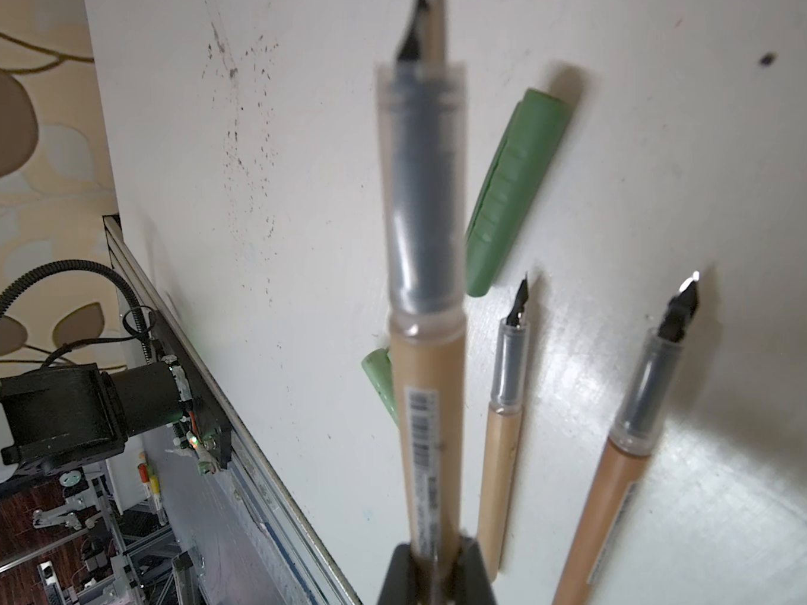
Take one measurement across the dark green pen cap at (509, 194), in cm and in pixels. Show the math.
Real size ≈ 1.5 cm
Opposite edges: (484, 183), (531, 204)
Apparent size = √((531 − 484)² + (204 − 183)²) = 51 px
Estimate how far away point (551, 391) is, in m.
0.132
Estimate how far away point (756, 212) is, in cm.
8.7
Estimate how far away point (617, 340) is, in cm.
11.4
